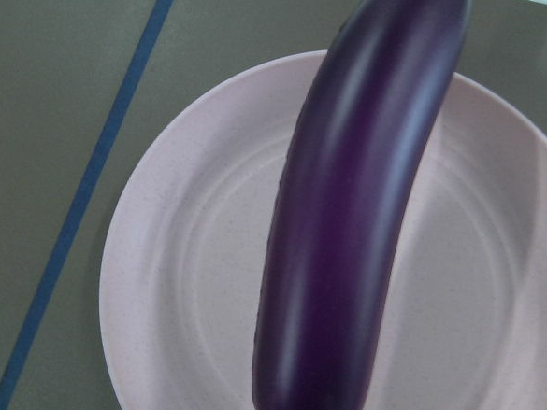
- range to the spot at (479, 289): 0.20 meters
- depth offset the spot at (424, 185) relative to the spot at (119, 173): -0.03 meters
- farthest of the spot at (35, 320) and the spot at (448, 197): the spot at (35, 320)
